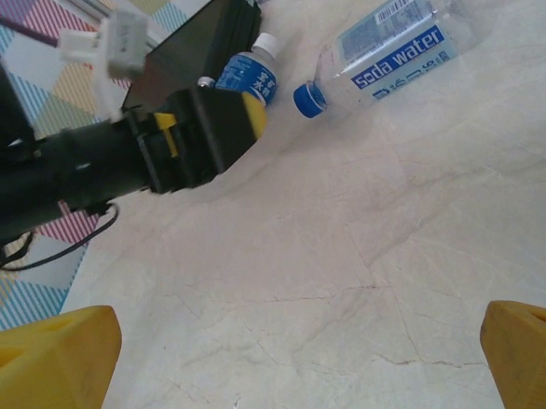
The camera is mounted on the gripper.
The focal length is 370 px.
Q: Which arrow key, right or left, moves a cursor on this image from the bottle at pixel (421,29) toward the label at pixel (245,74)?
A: Left
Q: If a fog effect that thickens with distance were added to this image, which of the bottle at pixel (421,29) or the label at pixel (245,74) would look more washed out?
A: The label
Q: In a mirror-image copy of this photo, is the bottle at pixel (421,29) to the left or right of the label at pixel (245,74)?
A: Left
